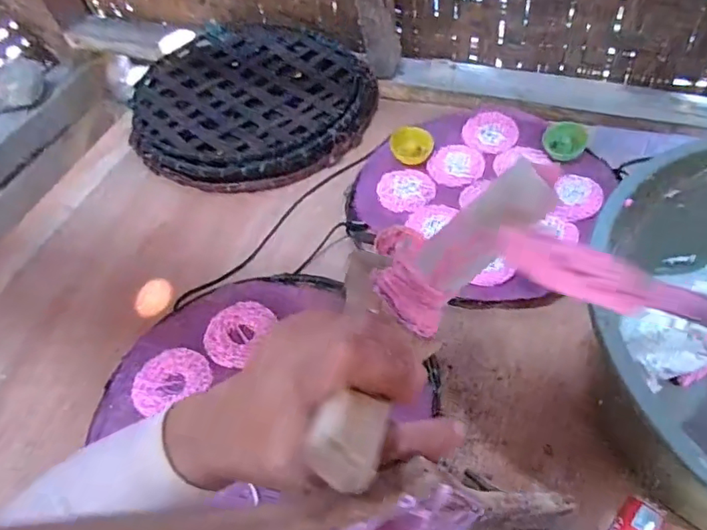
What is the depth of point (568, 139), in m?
0.733
